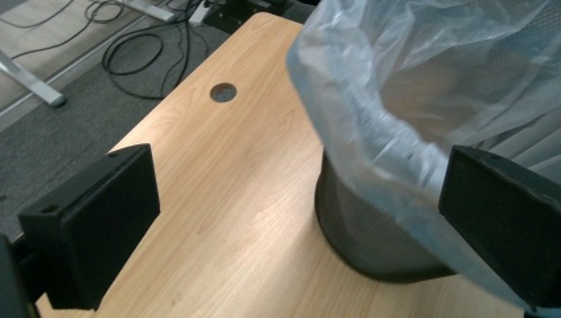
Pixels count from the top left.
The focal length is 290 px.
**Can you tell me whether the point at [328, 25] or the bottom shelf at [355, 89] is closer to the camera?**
I can't spot any bottom shelf.

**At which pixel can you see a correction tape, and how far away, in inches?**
I can't see the correction tape here.

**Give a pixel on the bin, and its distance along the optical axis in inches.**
[369, 229], 10.4 in

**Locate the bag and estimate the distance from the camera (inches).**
[424, 100], 12.5 in

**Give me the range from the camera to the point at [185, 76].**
57.6 in

